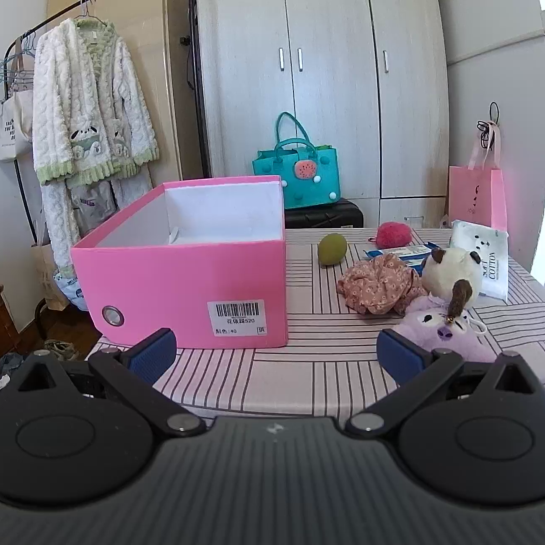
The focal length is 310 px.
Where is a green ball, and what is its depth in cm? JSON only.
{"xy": [331, 248], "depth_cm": 43.4}
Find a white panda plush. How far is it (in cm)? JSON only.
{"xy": [454, 273], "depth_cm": 28.7}
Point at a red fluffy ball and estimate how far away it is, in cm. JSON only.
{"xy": [393, 234], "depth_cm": 46.4}
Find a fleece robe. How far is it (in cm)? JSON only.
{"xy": [92, 118], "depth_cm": 86.9}
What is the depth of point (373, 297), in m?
0.307
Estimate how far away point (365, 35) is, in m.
1.003
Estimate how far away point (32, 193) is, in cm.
119.5
